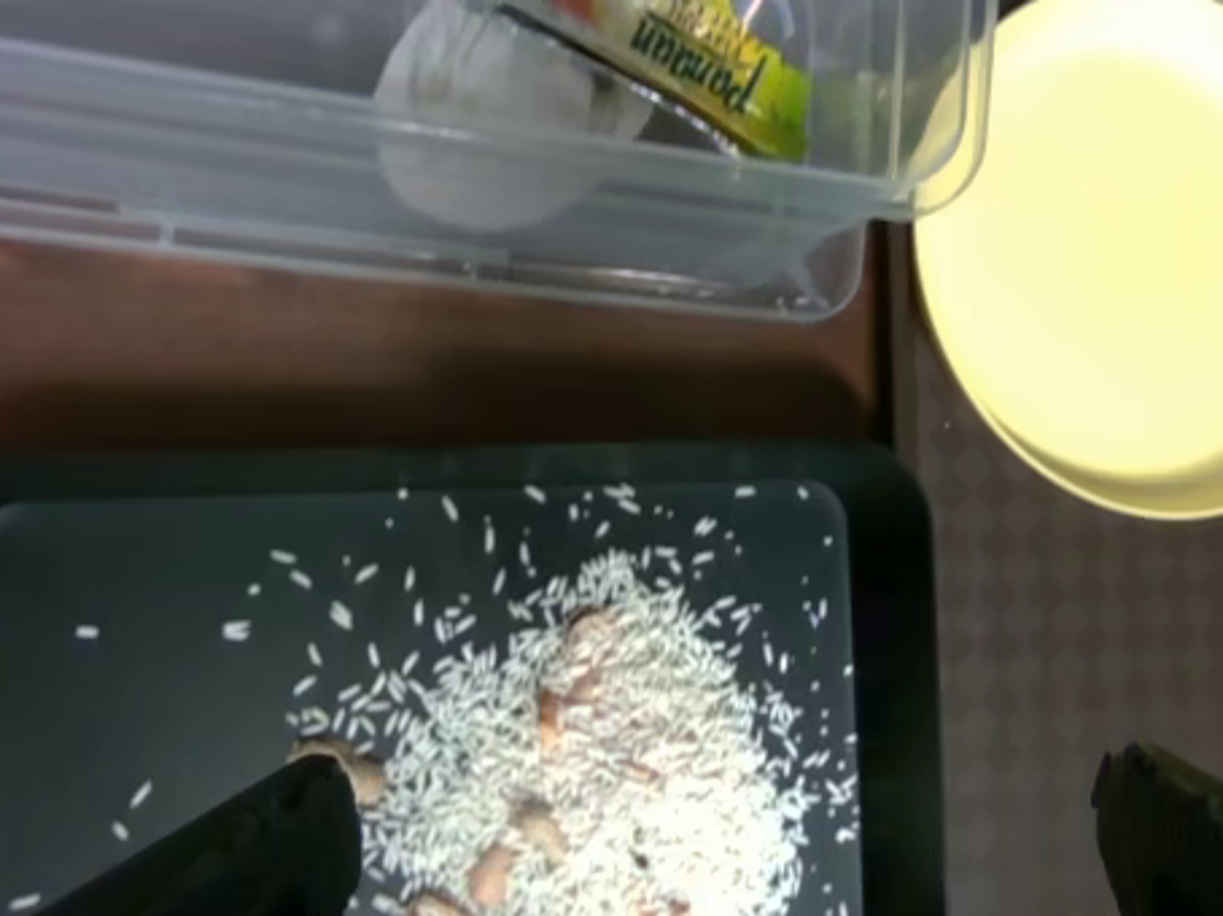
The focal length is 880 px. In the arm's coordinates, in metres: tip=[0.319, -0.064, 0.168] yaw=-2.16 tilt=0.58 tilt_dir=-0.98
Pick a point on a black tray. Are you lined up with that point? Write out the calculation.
Black tray: pixel (17, 513)
Going straight down, the gripper lands at: (574, 642)
Gap right in the picture ≈ -0.148 m
Gap up in the picture ≈ 0.036 m
Picture right, in the arm's axes = (cos(yaw), sin(yaw)) = (cos(-2.16), sin(-2.16)) = (-0.556, -0.831)
Picture up, in the arm's axes = (-sin(yaw), cos(yaw)) = (0.831, -0.556)
Move = gap right × picture right + gap up × picture up = -0.148 × (-0.556, -0.831) + 0.036 × (0.831, -0.556) = (0.112, 0.103) m
New position = tip + move = (0.319, -0.064) + (0.112, 0.103) = (0.431, 0.039) m
Distance to move = √(0.112² + 0.103²) = 0.152 m
Lined up (within 0.02 m)? 0.152 ≥ 0.02, so no
